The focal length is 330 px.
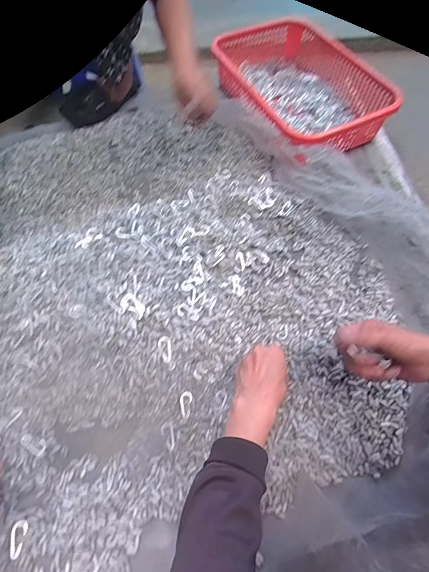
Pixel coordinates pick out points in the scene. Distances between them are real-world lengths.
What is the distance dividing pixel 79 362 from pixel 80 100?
669mm

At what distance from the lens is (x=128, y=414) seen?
50.5 centimetres

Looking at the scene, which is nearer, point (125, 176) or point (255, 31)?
point (125, 176)

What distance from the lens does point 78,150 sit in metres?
0.80

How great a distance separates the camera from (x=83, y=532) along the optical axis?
1.431 ft

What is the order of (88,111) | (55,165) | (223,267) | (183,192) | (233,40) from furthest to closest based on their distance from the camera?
(233,40)
(88,111)
(55,165)
(183,192)
(223,267)

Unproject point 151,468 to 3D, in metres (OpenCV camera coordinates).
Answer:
(-0.090, 0.262, 0.472)

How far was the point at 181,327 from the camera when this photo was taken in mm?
514

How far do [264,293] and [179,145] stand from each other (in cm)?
44.3

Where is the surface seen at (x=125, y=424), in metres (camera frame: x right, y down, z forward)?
(-0.135, 0.209, 0.499)

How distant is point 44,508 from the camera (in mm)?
451

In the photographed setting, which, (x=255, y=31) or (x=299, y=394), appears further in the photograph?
(x=255, y=31)

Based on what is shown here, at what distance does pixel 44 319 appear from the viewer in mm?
503

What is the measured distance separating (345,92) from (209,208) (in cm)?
53.4

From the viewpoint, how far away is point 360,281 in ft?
2.05

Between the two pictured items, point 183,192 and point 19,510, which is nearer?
point 19,510

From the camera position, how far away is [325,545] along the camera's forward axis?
0.41 m

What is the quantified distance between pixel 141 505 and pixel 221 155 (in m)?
0.70

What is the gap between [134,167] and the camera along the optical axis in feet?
2.59

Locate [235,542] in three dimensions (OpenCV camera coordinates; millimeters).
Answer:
(18, 214, 274)

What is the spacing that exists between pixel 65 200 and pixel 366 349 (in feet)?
2.15

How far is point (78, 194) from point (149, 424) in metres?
0.51

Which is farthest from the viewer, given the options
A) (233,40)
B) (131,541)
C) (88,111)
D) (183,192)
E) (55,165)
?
(233,40)
